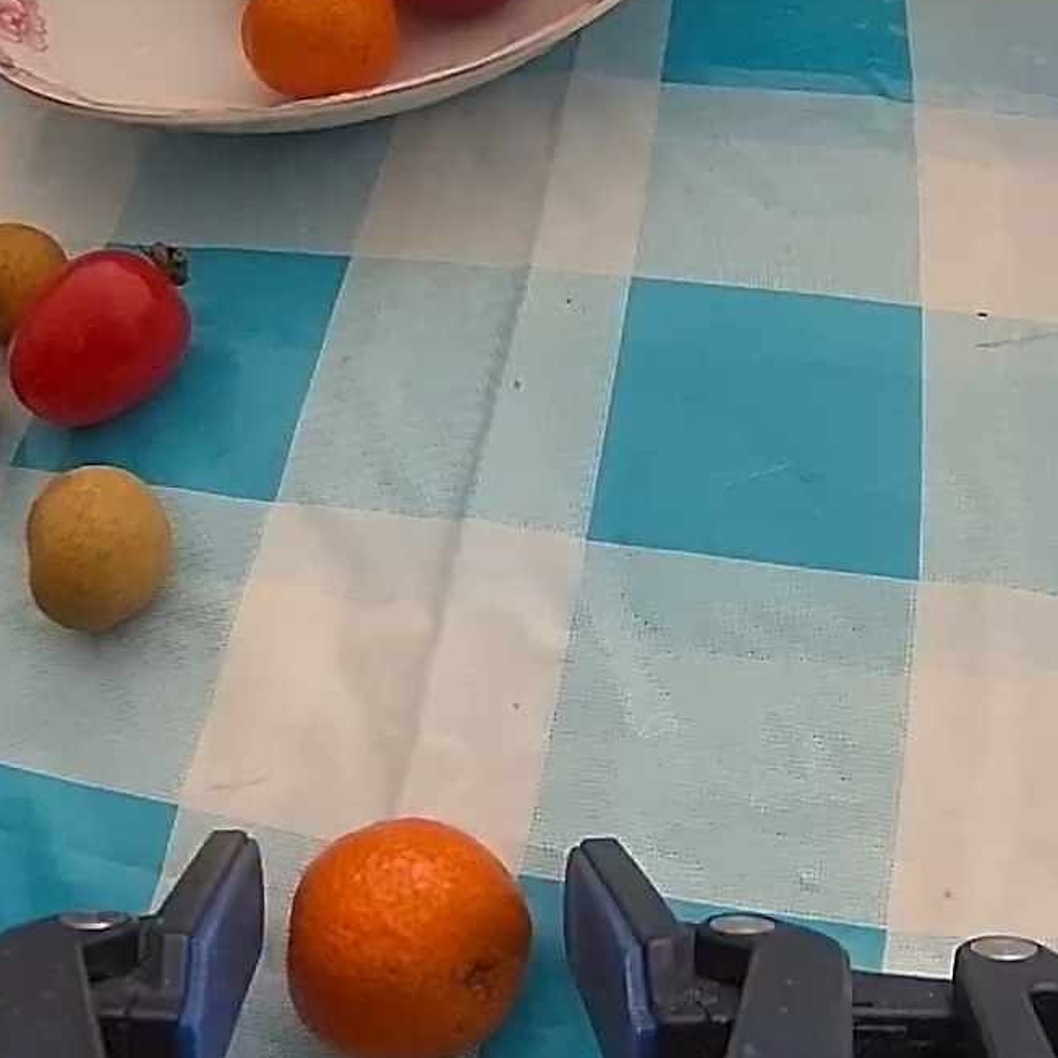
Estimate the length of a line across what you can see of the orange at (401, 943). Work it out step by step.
True size ≈ 2.9 cm
Endpoints: (287, 943), (532, 943)
Size in the image = 532 − 287 = 245 px
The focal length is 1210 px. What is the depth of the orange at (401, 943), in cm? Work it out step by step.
Distance from the camera = focal length × true size ÷ size in the image = 1210 × 2.9 ÷ 245 = 14.3 cm
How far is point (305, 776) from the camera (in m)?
0.192
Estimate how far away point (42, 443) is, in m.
0.230
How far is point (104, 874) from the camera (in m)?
0.190
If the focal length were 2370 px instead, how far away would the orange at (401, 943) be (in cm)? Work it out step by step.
Distance from the camera = focal length × true size ÷ size in the image = 2370 × 2.9 ÷ 245 = 28.1 cm
